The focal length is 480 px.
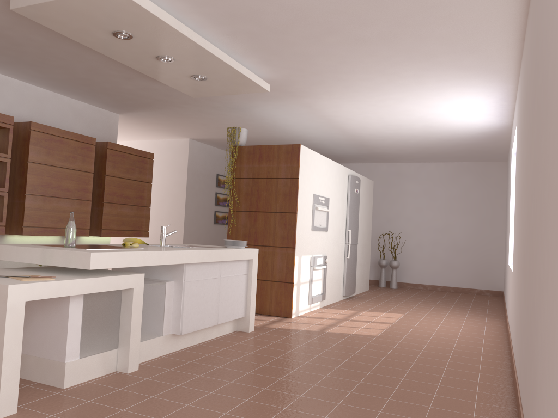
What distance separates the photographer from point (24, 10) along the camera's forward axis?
10.5 feet

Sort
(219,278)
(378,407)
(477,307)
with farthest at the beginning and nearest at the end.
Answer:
(477,307), (219,278), (378,407)

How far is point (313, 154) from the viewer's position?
5970 millimetres

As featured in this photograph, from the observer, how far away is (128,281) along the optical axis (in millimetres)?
3130

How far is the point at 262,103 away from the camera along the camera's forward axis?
5762 mm

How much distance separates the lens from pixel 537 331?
1.86 m

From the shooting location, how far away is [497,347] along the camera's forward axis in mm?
4513

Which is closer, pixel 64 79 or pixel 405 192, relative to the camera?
pixel 64 79

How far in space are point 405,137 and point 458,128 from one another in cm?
91

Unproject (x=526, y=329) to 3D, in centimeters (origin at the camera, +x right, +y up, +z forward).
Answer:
(125, -61, 245)

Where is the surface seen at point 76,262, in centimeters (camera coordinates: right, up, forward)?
(-119, -31, 283)

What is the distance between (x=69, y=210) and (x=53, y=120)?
1.14 m

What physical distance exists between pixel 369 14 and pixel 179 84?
6.95 ft

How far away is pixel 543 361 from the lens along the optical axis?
1607 millimetres

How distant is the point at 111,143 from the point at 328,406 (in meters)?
4.59

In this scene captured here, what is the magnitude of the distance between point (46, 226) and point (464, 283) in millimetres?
7283

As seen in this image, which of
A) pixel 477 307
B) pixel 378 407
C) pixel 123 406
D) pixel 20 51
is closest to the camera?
pixel 123 406

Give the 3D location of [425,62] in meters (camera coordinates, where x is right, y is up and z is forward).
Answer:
(1.27, 1.27, 4.16)

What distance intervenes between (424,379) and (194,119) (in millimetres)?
4773

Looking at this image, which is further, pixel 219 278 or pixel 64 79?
pixel 64 79

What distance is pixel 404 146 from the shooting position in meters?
7.98

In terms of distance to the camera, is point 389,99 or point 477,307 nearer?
point 389,99

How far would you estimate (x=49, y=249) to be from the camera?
9.59ft
